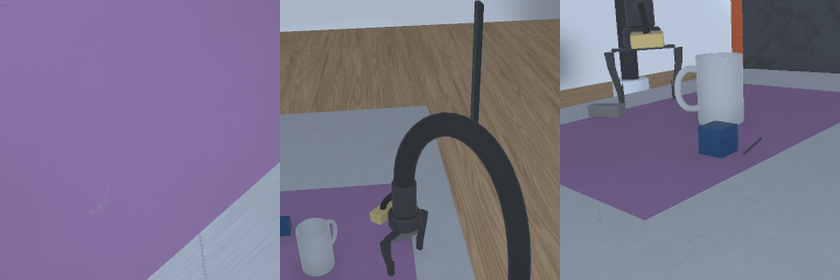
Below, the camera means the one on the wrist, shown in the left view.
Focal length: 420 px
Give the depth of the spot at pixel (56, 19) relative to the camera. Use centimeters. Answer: Its depth is about 10.8 centimeters.
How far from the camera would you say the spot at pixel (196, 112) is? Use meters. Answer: Maybe 0.118 meters.
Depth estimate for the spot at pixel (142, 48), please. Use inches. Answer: It's roughly 4.4 inches from the lens.
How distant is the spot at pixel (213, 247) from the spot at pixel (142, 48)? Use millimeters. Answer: About 60 millimeters.
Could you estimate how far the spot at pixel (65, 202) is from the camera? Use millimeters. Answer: Close to 120 millimeters.
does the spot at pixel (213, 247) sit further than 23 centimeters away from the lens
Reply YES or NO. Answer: NO.
